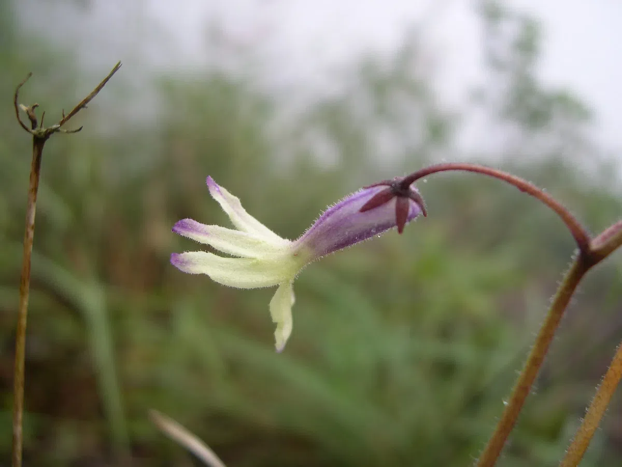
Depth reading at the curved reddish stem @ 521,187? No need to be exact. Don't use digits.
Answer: six centimetres
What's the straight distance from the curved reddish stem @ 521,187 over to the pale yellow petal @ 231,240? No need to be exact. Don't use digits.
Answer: two centimetres
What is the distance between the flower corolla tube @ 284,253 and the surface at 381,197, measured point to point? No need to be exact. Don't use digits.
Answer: one centimetre
